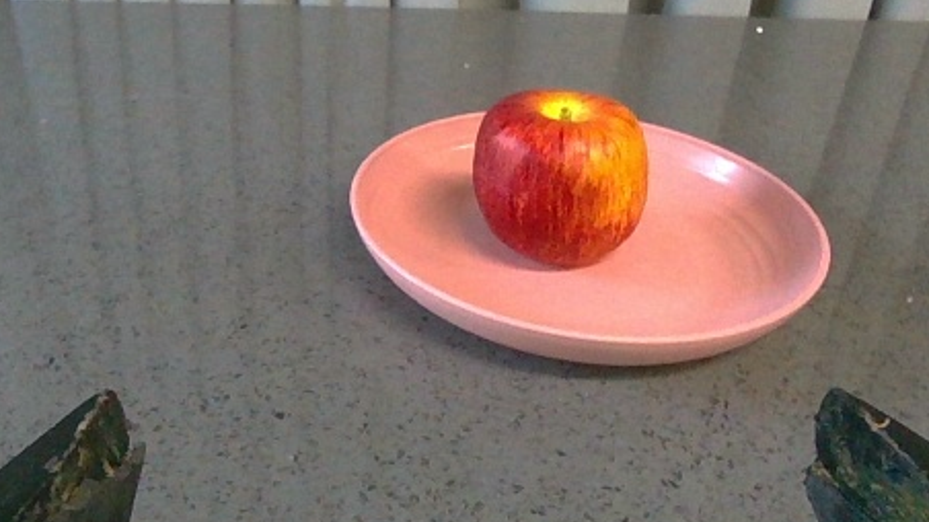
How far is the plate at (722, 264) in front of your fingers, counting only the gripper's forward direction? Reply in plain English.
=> Projected onto the approach axis, the distance from the fingertips to the plate at (722, 264) comes to 21.2 centimetres.
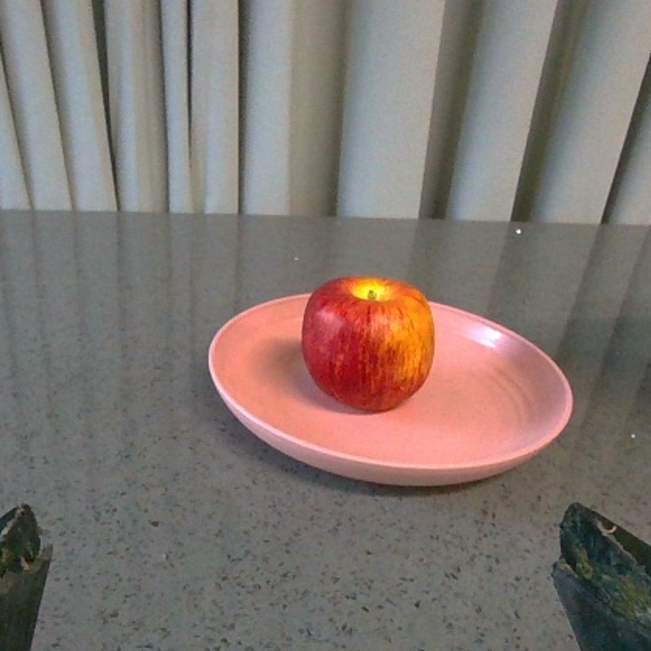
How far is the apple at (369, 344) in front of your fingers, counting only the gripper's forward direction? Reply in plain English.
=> Projected onto the approach axis, the distance from the fingertips to the apple at (369, 344) comes to 20.0 centimetres.
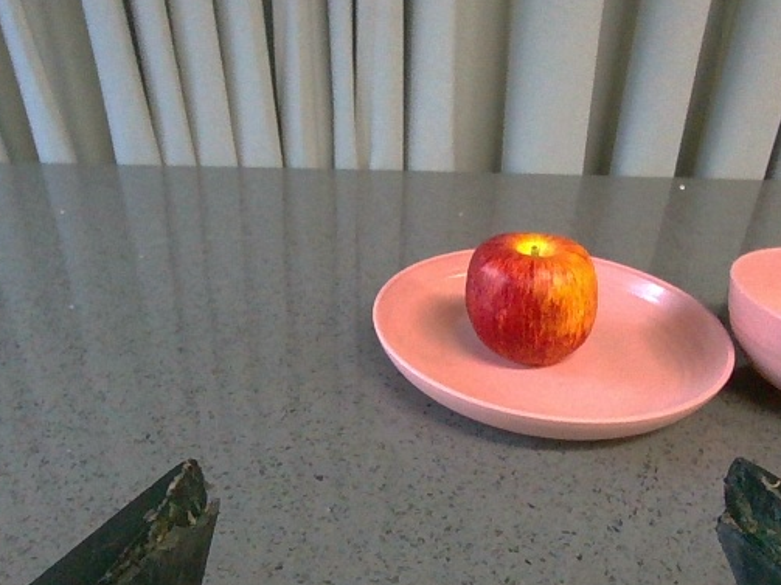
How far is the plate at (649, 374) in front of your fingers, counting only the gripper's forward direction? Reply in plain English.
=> Projected onto the approach axis, the distance from the fingertips to the plate at (649, 374) comes to 20.2 centimetres.
